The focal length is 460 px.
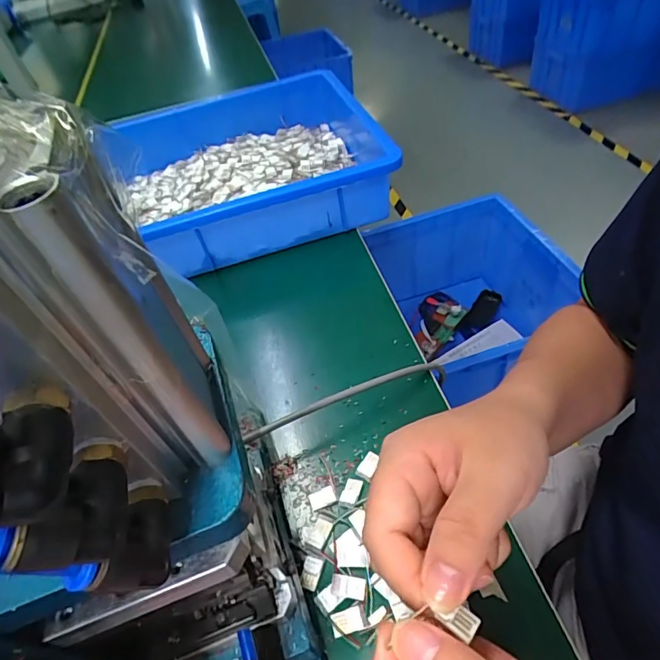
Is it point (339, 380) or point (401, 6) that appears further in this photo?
point (401, 6)

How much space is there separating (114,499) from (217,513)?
4.1 cm

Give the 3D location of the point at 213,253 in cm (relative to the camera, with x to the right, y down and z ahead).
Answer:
(-12.1, -8.0, 47.4)

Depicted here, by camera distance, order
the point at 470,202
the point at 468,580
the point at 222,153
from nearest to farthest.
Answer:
1. the point at 468,580
2. the point at 222,153
3. the point at 470,202

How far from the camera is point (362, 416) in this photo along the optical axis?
35.7cm

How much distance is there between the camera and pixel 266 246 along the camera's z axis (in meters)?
0.492

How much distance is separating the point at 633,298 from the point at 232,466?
0.295 m

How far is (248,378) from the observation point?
0.392 m

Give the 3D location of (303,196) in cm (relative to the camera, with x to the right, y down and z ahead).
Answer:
(-2.6, -13.0, 44.6)

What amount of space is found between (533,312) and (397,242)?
33.2 centimetres

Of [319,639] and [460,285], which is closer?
[319,639]

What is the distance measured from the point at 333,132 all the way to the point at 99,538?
62.1 cm

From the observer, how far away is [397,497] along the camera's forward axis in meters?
0.205

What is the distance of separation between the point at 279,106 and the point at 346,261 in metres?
0.273

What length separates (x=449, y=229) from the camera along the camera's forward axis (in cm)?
98.7

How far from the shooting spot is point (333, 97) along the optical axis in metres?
0.632

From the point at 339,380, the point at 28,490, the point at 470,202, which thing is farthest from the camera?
the point at 470,202

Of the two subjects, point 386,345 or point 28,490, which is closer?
point 28,490

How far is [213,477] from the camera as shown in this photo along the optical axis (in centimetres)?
15.1

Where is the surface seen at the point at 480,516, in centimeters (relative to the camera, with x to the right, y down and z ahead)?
(6.1, 7.5, 18.4)

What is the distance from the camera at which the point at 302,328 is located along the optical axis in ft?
1.421

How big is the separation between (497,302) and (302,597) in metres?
0.877

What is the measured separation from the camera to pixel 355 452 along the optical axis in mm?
338
